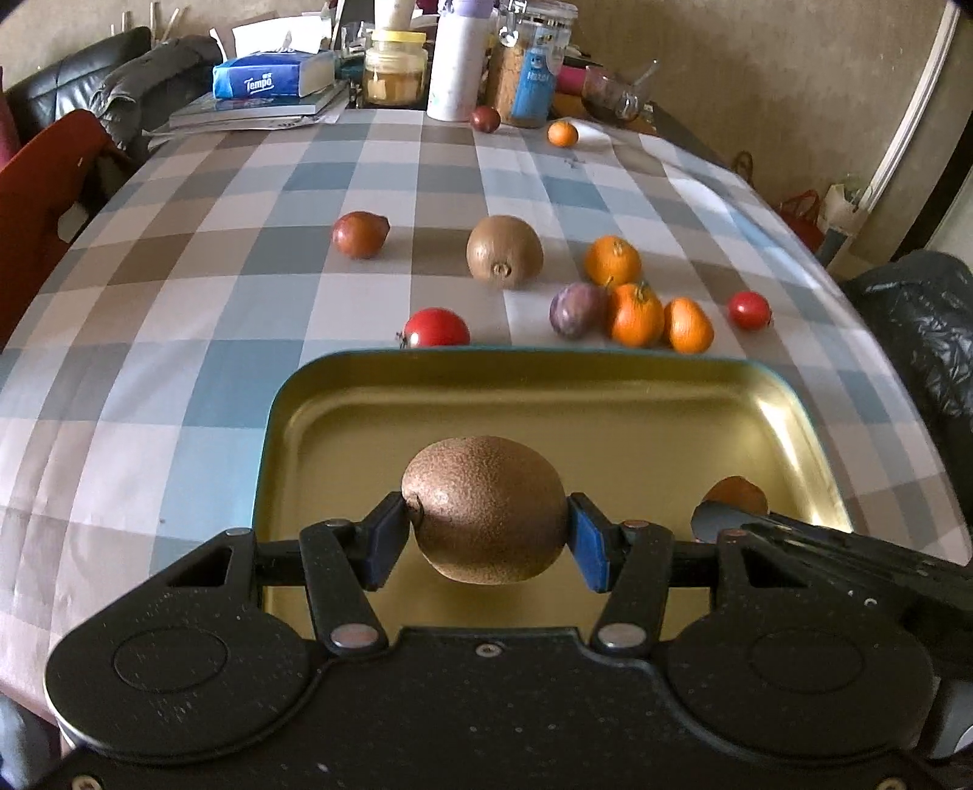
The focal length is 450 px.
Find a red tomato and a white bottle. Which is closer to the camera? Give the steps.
Red tomato: pixel (433, 324), depth ≈ 23.6 cm
White bottle: pixel (464, 23), depth ≈ 39.8 cm
Compare the depths: 23.6 < 39.8
Answer: red tomato
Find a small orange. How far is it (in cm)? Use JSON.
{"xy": [687, 324], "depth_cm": 27.6}
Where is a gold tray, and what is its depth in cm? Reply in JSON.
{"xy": [640, 431], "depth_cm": 24.8}
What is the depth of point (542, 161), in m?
0.46
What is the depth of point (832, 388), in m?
0.32
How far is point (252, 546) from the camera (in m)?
0.08
